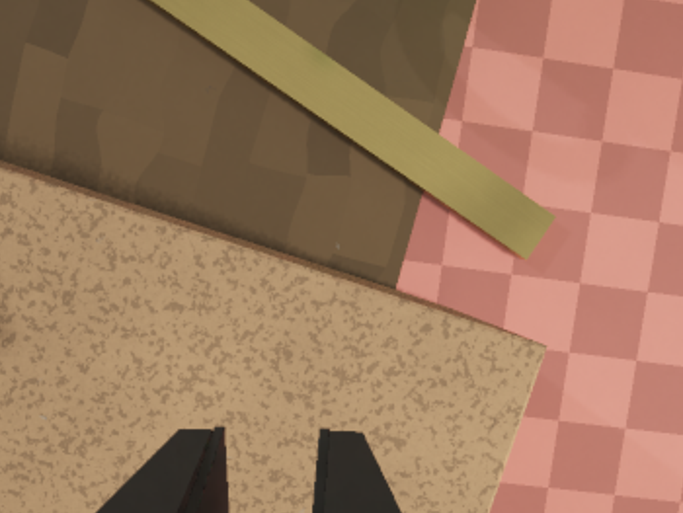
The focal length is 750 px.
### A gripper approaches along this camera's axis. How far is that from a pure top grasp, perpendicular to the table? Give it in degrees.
3 deg

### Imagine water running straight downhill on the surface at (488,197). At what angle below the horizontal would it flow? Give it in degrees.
0 deg

